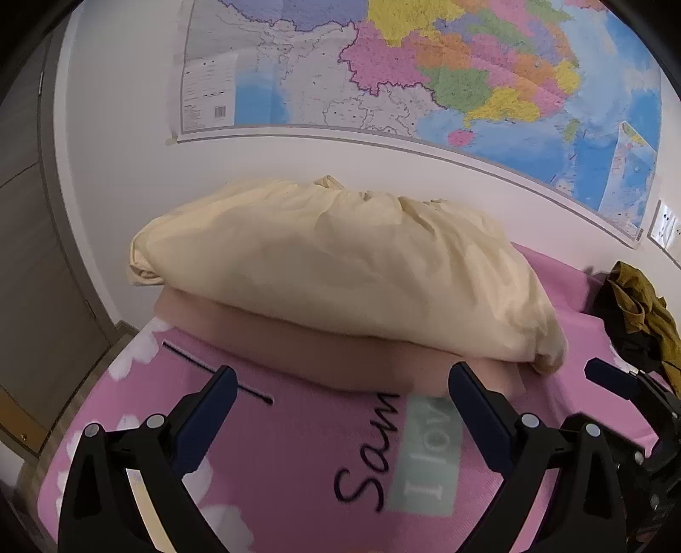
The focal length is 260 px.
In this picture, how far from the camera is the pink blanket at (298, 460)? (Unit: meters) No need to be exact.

0.14 m

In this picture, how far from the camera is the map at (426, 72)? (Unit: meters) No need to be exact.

0.24 m

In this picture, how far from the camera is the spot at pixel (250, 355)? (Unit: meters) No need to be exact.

0.19 m

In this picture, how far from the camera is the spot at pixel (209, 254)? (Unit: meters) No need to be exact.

0.21 m

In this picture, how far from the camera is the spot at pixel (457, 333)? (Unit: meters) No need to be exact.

0.17 m

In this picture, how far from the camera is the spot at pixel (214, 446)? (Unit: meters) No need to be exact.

0.14 m

